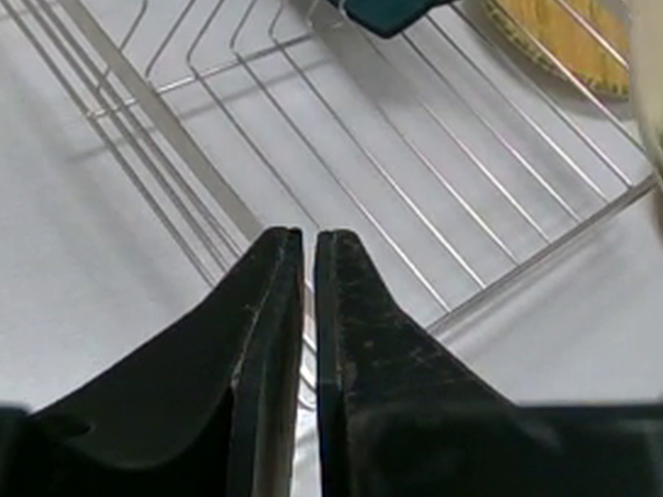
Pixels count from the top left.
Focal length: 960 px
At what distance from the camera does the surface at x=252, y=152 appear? 54.5 cm
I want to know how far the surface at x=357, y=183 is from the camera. 55.7 cm
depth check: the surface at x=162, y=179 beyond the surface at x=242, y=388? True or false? true
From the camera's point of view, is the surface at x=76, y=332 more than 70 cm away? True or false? false
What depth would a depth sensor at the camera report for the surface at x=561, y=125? 64.4 cm
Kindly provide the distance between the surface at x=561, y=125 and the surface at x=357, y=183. 17.3 cm
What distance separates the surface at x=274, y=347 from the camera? 11.3 cm
